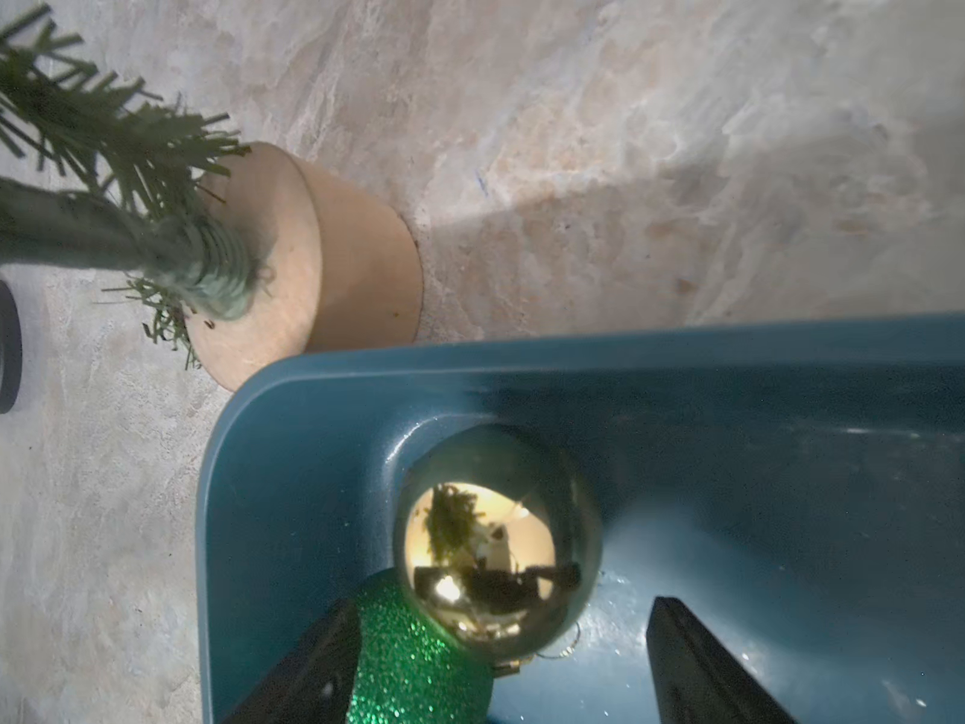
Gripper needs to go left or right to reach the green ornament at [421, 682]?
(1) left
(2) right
1
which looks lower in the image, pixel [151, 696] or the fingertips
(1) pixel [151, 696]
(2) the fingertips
1
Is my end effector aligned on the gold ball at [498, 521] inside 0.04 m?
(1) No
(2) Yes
2
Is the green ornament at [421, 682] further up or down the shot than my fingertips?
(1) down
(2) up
1
